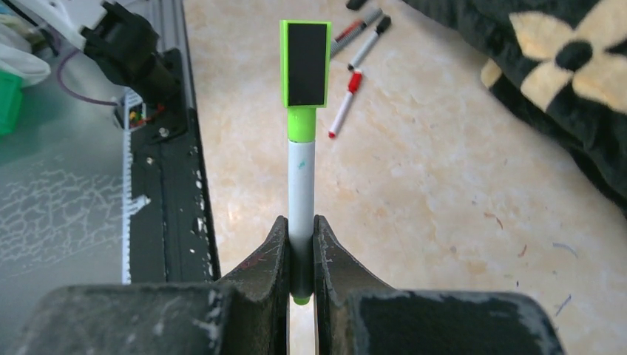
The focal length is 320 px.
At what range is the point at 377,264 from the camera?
35.1 cm

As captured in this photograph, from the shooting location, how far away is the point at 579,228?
31.4 cm

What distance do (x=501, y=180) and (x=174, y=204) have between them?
0.42 m

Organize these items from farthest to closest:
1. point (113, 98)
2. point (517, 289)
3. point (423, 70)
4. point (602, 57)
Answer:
1. point (113, 98)
2. point (423, 70)
3. point (517, 289)
4. point (602, 57)

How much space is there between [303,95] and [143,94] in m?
0.50

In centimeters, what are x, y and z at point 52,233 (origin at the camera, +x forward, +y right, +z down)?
(48.1, -39.7, 8.2)

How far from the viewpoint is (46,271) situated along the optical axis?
454mm

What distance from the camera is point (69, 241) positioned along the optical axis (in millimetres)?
465

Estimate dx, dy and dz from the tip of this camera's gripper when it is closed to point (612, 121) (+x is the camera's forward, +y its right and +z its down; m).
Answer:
(0.092, 0.232, -0.065)

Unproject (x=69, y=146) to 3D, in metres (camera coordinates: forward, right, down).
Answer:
(0.553, -0.427, -0.058)

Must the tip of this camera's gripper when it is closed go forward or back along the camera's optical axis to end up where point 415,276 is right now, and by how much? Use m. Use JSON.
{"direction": "forward", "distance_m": 0.186}

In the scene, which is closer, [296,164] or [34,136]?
[296,164]

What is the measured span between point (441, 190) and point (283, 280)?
326 millimetres

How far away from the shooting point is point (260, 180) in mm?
433

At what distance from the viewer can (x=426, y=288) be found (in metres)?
0.33

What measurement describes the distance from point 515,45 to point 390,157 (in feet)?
0.56

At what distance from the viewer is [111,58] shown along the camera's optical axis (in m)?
0.42

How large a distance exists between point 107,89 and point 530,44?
0.66 metres

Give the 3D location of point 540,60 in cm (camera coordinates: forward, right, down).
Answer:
(28.6, 20.6, -10.8)

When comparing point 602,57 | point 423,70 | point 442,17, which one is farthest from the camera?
point 423,70

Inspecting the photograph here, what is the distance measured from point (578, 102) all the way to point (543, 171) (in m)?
0.11

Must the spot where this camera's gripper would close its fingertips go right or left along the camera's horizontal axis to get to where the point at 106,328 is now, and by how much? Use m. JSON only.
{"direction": "left", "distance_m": 0.017}

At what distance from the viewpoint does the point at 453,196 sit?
1.178 feet

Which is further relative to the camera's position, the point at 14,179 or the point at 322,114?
the point at 14,179

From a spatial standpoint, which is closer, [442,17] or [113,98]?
[442,17]

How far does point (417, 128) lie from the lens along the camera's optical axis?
404 mm

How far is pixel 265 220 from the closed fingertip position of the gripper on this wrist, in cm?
26.7
